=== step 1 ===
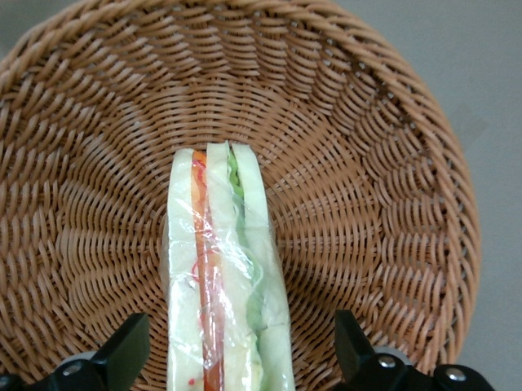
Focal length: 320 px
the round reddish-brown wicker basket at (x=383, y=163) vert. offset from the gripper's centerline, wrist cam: 69 mm up
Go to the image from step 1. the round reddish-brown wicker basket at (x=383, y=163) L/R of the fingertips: Right
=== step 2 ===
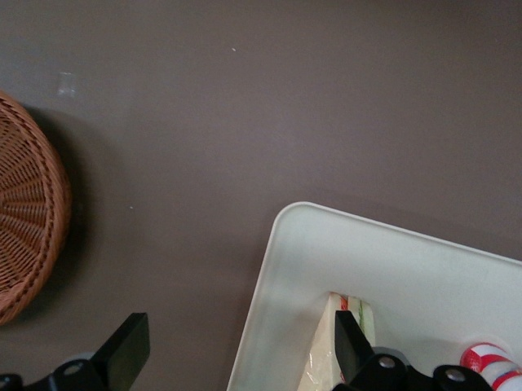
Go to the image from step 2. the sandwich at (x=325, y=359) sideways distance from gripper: 80 mm right
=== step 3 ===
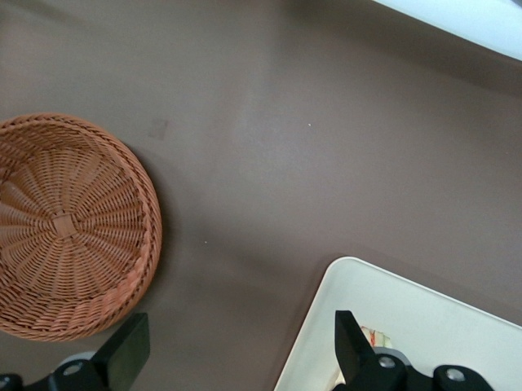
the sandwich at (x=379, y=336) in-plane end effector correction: 180 mm right; 188 mm down
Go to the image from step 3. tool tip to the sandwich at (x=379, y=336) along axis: 258 mm
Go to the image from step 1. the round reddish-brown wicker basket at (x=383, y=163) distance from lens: 185 mm
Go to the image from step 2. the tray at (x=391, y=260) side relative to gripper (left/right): Right
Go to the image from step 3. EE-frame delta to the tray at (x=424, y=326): 244 mm right; 174 mm down; 259 mm forward
